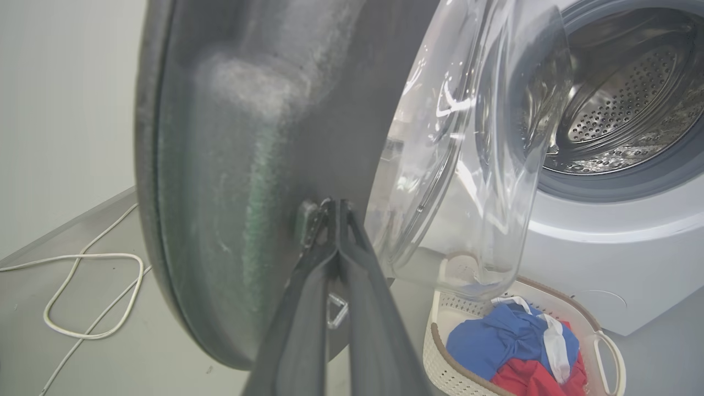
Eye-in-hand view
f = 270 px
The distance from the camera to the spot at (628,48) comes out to 57.7 cm.
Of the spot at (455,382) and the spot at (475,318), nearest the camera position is the spot at (455,382).
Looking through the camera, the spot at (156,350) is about 53.2 cm away.
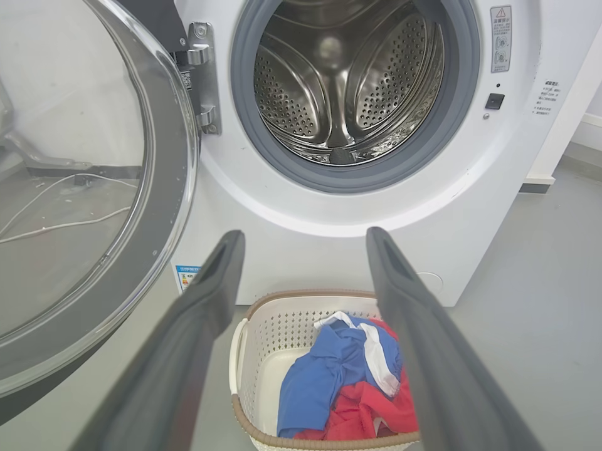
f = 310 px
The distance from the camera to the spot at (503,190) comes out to 49.2 cm.
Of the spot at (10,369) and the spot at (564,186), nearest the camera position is the spot at (10,369).
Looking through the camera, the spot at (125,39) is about 22.4 cm away.
